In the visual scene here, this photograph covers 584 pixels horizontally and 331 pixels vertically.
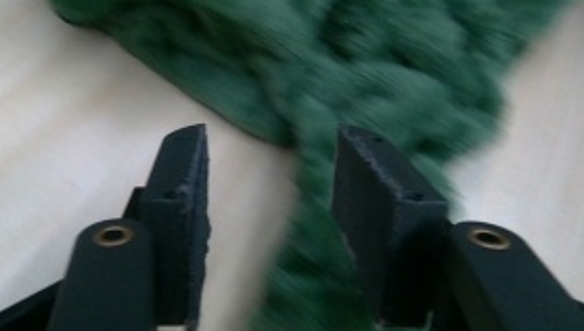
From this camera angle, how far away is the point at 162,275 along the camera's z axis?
7.7cm

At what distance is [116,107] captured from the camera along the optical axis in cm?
18.0

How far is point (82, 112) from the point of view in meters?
0.175

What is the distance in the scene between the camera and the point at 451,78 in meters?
0.194

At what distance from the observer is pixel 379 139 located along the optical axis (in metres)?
0.101

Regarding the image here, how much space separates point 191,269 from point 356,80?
119 mm

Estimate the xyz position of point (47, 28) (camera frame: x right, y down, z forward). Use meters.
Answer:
(-0.110, -0.061, 0.188)

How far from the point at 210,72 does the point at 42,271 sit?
98 mm

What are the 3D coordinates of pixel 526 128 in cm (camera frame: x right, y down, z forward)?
(10.9, -1.8, 22.8)

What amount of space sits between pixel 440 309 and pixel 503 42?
174mm

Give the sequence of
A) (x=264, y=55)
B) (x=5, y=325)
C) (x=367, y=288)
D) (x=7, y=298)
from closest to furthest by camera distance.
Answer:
(x=5, y=325) < (x=367, y=288) < (x=7, y=298) < (x=264, y=55)

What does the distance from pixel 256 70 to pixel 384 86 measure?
5.0cm

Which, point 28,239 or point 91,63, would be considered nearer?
point 28,239

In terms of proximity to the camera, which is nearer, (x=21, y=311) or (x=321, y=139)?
(x=21, y=311)

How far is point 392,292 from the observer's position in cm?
8.4

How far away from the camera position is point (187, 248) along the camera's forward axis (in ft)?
0.251

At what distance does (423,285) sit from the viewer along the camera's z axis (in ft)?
0.274

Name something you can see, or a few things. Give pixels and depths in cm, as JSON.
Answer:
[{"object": "cloth", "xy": [292, 19], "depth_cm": 17.1}]
